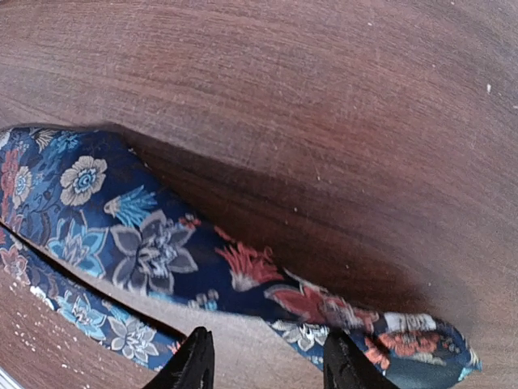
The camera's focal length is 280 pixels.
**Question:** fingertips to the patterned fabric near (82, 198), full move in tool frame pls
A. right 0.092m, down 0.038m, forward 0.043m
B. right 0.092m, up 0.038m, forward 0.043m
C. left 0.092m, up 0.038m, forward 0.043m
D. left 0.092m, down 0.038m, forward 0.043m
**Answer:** C. left 0.092m, up 0.038m, forward 0.043m

